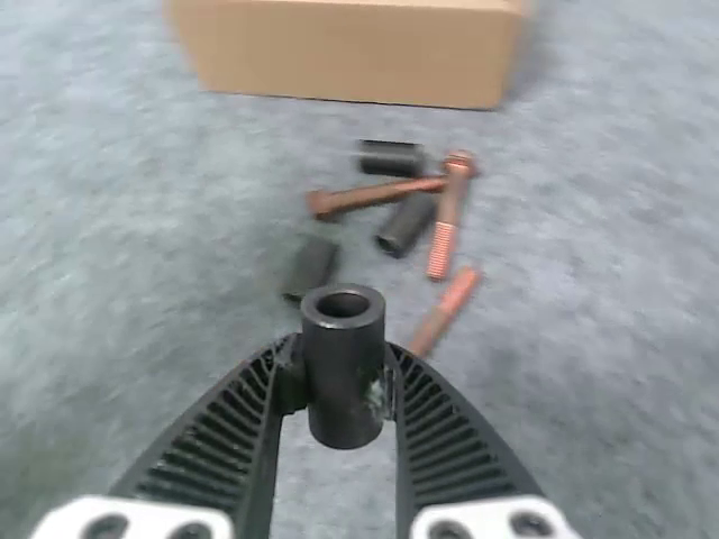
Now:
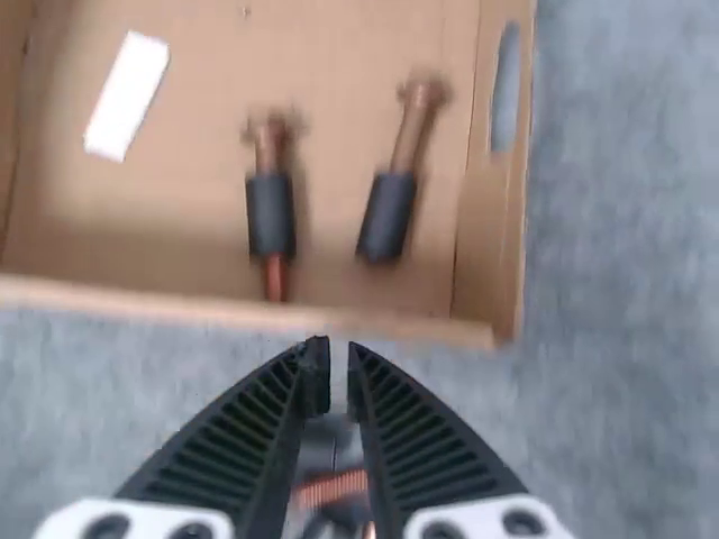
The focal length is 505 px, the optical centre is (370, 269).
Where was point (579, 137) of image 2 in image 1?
[575, 20]
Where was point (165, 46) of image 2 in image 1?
out of view
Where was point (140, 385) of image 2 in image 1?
[294, 135]
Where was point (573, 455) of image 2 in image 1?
[591, 176]
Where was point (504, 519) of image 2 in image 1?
on the gripper
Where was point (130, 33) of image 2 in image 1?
out of view
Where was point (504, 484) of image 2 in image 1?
on the gripper
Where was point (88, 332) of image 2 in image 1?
[264, 108]
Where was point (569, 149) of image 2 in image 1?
[569, 25]
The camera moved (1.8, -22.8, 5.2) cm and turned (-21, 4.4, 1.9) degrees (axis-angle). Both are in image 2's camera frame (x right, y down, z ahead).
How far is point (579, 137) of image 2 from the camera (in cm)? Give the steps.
In image 1: (575, 20)
Lens distortion: small
With the camera's turn undone = (575, 20) rotated by (21, -4.4, -1.9) degrees = (573, -271)
Parallax in y = -271 - 137 = -408 px
Pixels from centre = -271 - 269 = -540 px
Depth = (focal length * move down - pixels from centre * move ahead) / parallax = (505 * (-22.8) - (-540) * 5.2) / (-408) = (-11514 - (-2808)) / (-408) = -8706 / (-408) = 21.3 cm
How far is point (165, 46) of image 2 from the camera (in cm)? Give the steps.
In image 1: out of view, so can't triangulate
Depth by eye: about 21.2 cm
